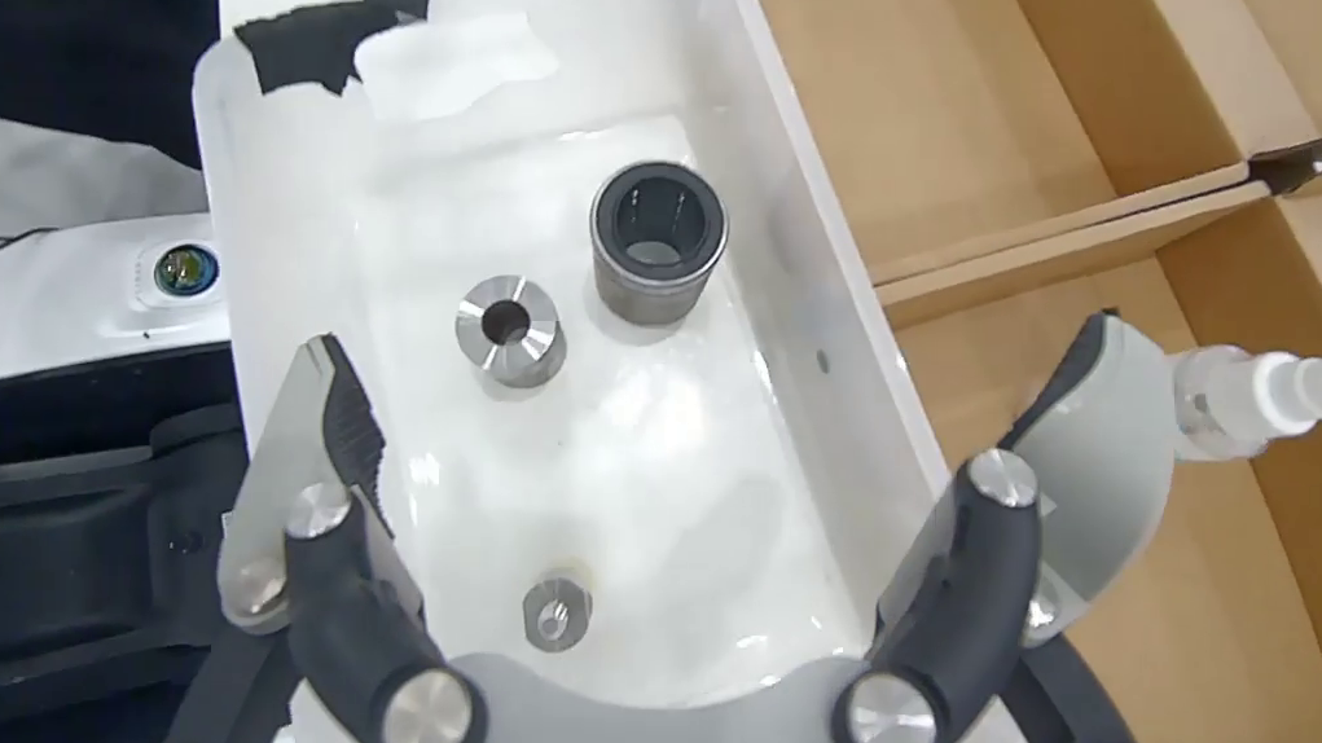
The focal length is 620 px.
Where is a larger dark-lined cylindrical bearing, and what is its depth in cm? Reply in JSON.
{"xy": [659, 219], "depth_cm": 25.5}
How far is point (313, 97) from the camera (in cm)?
23.2
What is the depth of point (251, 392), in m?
0.179
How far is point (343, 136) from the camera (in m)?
0.264
